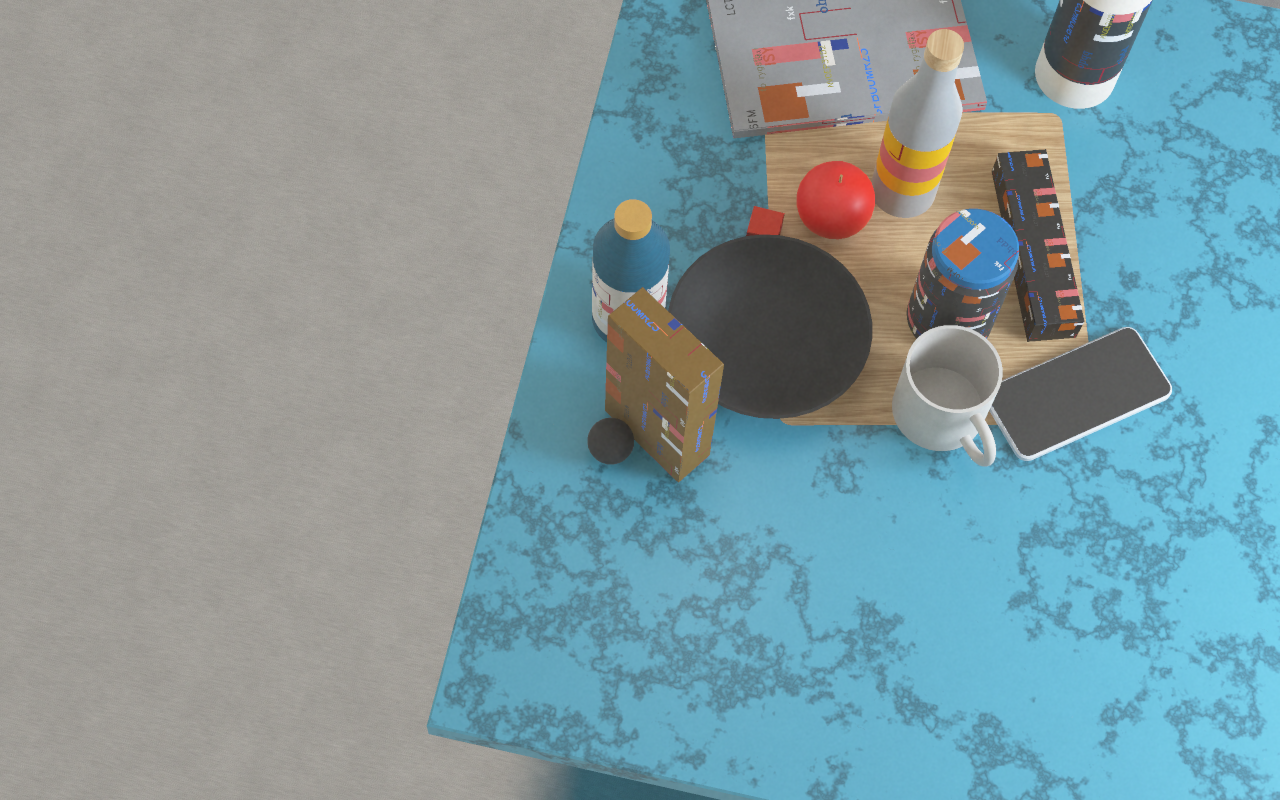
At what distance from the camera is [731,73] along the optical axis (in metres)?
1.847

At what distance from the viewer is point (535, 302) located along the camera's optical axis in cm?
254.8

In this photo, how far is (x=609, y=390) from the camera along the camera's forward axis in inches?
65.71

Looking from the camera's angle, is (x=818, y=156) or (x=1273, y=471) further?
(x=818, y=156)

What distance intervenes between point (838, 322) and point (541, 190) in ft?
3.118

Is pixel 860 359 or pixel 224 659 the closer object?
pixel 860 359

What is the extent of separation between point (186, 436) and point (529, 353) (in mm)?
862

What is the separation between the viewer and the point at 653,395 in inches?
62.62

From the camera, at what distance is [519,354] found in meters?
2.517

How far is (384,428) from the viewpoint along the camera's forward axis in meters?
2.470

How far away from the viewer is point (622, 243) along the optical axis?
1.606 meters

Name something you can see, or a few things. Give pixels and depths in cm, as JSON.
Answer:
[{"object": "jar", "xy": [964, 273], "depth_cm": 162.5}, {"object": "ball", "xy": [610, 441], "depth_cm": 166.4}]

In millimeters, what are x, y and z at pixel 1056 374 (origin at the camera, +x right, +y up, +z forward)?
(364, 22, 1734)

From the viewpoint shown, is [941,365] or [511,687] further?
[941,365]

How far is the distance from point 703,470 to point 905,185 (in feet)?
1.026

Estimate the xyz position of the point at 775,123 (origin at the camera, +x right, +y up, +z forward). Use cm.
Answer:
(12.5, 25.4, 182.6)

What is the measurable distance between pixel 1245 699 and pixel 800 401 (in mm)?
441

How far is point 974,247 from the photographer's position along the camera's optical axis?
1.635 m
